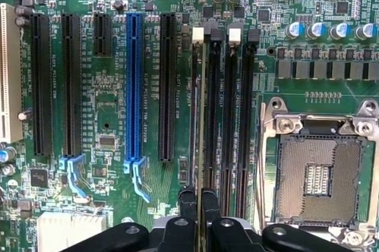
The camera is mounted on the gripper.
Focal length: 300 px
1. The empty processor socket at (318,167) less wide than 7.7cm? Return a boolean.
true
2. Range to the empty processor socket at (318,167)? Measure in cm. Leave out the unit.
18.6
